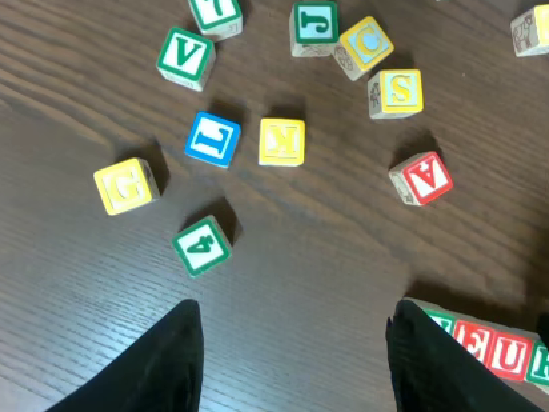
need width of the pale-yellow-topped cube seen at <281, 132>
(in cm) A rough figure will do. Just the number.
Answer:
3
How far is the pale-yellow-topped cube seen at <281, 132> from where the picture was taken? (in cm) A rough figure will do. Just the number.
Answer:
29
